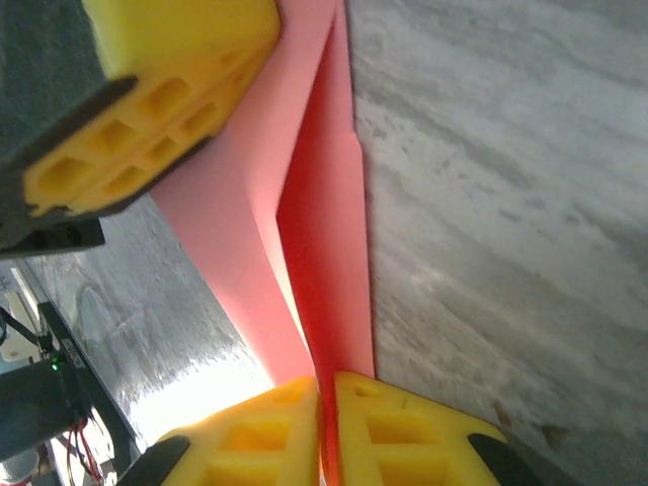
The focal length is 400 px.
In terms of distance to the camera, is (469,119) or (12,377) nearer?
(469,119)

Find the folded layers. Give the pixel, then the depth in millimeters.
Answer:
(324,223), 87 millimeters

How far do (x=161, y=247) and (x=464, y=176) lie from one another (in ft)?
0.424

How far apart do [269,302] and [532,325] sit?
0.069 meters

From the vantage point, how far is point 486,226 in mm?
63

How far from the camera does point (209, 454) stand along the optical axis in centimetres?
5.9

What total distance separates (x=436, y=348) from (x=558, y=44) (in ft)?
0.172

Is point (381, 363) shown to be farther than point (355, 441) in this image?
Yes

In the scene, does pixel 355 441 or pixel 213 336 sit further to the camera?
pixel 213 336

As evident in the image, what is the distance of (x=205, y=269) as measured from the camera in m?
0.134

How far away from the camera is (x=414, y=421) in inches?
2.76

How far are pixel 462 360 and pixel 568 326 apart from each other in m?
0.020

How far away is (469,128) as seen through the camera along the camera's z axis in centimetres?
6.2

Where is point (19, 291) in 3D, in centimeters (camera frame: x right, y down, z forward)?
(-40.3, 6.3, 51.5)

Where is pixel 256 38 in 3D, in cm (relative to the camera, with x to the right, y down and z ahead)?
(-1.4, -4.1, 7.9)

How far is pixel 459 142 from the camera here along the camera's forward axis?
0.064 meters

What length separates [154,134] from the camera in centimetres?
8.4

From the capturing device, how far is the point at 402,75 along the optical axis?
6.8 cm
